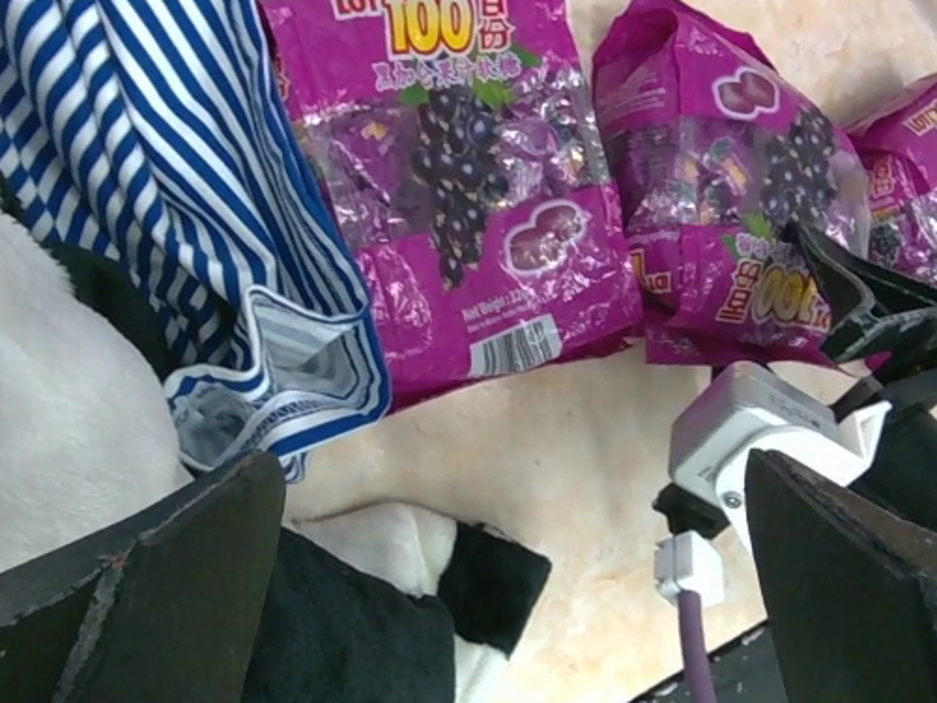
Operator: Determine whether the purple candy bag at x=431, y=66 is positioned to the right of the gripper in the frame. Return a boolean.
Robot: False
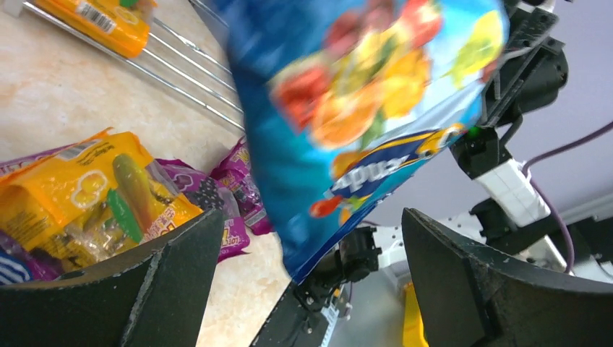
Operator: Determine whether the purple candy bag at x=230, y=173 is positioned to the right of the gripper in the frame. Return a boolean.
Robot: False
